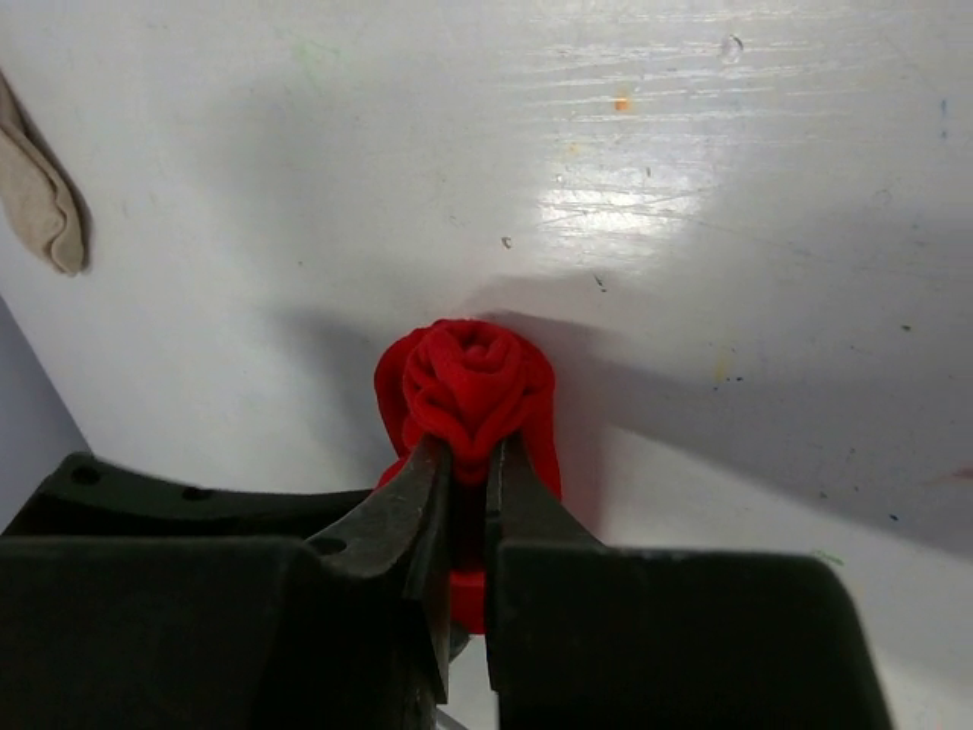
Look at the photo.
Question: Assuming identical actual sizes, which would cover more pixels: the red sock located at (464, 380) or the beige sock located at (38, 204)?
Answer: the red sock

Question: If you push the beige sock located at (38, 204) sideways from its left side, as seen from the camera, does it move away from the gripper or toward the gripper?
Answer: toward the gripper

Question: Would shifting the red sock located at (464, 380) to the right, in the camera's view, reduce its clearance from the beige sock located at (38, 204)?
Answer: no

